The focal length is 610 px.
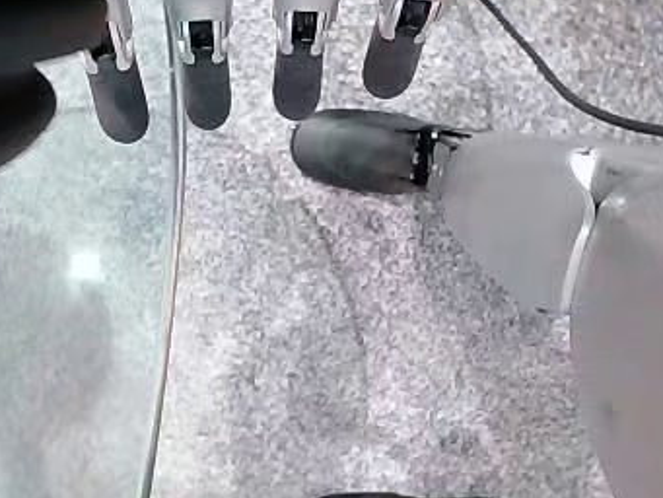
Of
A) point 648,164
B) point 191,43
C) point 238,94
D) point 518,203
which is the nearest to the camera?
point 191,43

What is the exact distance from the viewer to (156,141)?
0.556 metres

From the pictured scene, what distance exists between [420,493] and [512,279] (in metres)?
0.415

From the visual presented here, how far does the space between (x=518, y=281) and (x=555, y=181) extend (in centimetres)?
4.5

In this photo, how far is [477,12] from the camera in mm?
555

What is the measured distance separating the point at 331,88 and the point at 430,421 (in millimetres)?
323

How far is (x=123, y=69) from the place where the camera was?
0.141m

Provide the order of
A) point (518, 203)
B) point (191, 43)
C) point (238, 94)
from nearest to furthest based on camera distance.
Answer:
point (191, 43) < point (518, 203) < point (238, 94)

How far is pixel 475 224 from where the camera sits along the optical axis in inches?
11.65

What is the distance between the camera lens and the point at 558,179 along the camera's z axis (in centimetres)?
22.6

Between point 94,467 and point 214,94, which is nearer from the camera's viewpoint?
point 214,94

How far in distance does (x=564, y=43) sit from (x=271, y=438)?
442 mm

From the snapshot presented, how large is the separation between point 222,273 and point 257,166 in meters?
0.106

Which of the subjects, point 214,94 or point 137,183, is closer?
point 214,94

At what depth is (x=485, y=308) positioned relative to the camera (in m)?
0.588

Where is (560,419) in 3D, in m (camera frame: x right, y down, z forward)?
(0.208, 0.158, 0.607)

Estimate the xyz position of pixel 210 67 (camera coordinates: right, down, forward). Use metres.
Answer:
(-0.031, -0.046, 0.155)

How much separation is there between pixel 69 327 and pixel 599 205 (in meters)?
0.514

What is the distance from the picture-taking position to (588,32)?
0.564 m

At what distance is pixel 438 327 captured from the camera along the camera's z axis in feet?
1.930

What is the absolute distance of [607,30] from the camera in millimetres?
564

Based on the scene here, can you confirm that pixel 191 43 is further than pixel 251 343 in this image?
No

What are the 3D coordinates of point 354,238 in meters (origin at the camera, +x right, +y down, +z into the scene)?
(0.020, -0.009, 0.573)
